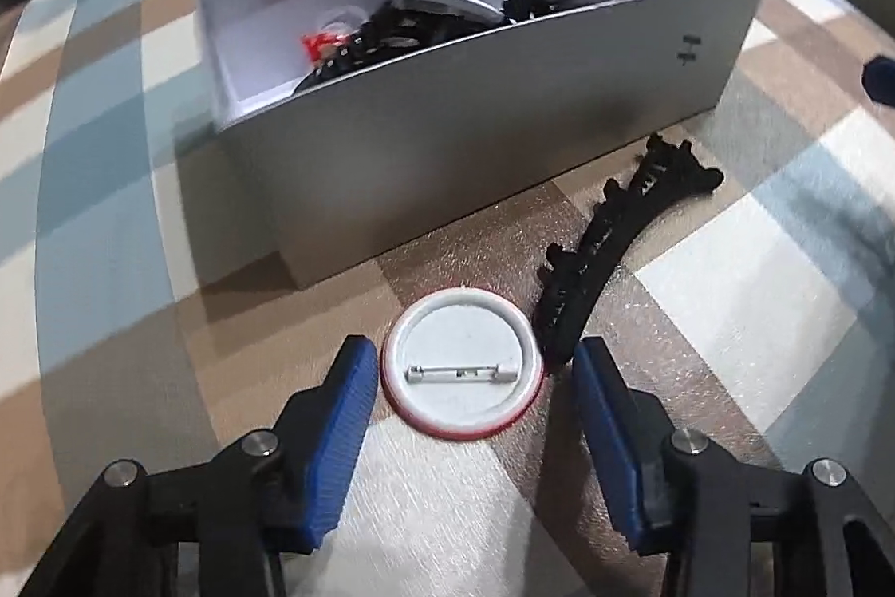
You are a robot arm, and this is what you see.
**Tell me how wide the round white badge at <463, 369> is. Report lengths in inches. Format: JSON**
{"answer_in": 1.6}

**How far back from the lens is the round white badge at <463, 369>? Report lengths in inches. Format: JSON**
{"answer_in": 4.9}

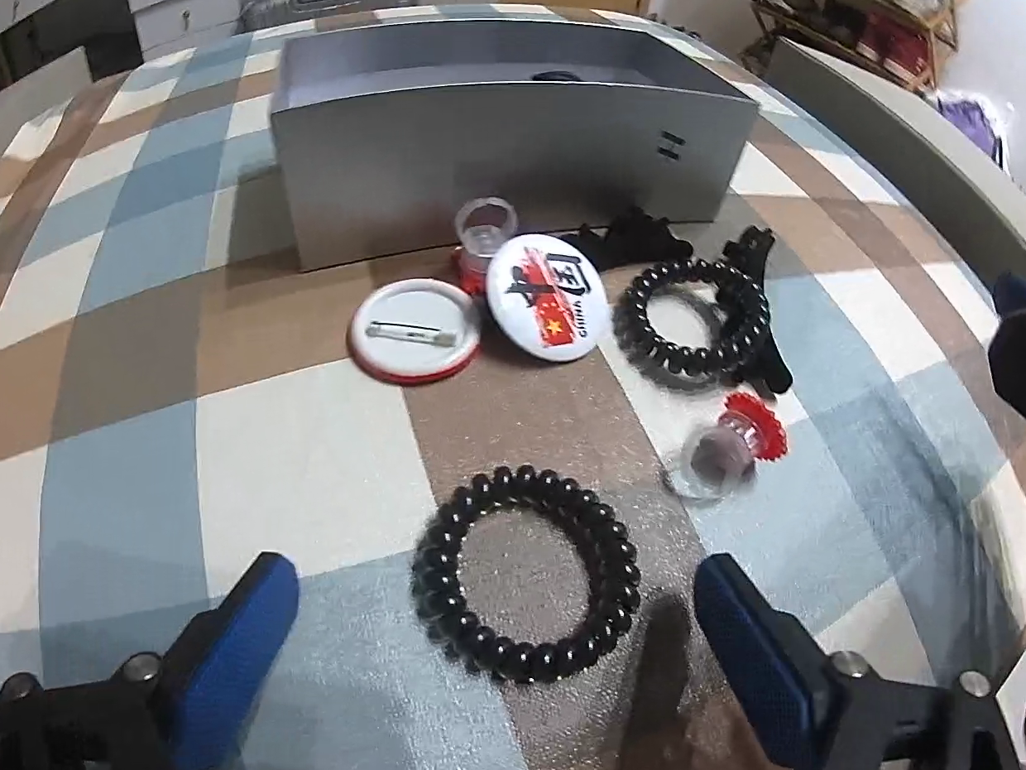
**Tell me how wide the white round badge at <543, 291> is. Report lengths in inches. Format: JSON**
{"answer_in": 1.7}

**How far back from the lens is the grey box at <395, 122>? Report lengths in inches. Format: JSON**
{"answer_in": 5.3}

